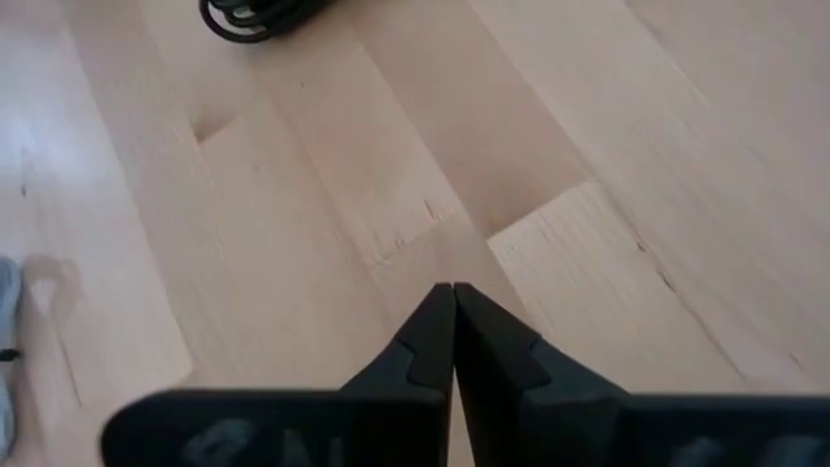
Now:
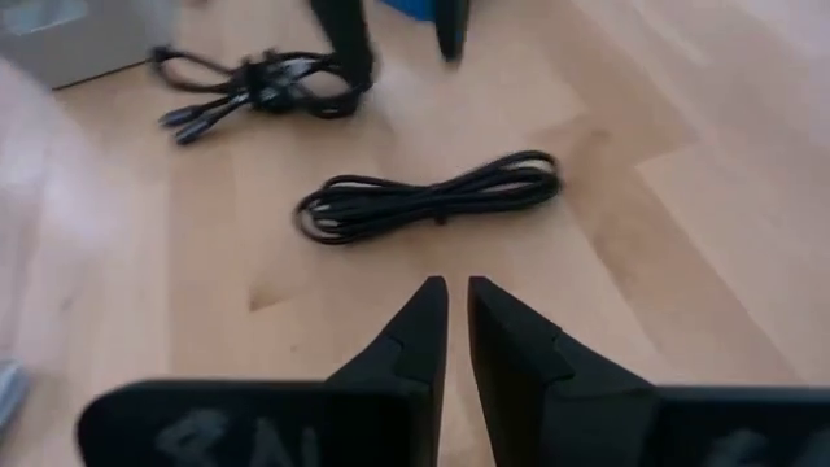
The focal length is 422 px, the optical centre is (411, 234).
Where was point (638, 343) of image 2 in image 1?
[639, 44]
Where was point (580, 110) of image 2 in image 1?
out of view
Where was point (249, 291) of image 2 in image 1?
[191, 121]
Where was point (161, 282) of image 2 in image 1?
[103, 144]
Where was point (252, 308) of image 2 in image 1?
[199, 139]
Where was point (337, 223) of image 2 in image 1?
[252, 13]
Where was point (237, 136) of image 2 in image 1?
out of view
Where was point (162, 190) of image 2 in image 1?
[66, 46]
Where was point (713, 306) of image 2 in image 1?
out of view
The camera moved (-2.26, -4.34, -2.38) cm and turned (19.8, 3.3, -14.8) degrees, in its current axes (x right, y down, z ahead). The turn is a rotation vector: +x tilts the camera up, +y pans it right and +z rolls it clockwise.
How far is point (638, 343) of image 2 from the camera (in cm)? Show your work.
Match in image 1: (639, 44)
Lens distortion: small
With the camera's turn undone = (639, 44) rotated by (-19.8, -3.3, 14.8) degrees = (614, 257)
Disparity in y = 257 - 343 = -86 px
Pixels from centre = 257 - 234 = 23 px
Depth = (focal length * move down - pixels from centre * move ahead) / disparity = (422 * (-4.34) - 23 * (-2.38)) / (-86) = (-1831.48 - (-54.74)) / (-86) = -1776.74 / (-86) = 20.7 cm
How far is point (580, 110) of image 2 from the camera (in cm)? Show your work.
Match in image 1: out of view, so can't triangulate
Depth ≈ 28.4 cm
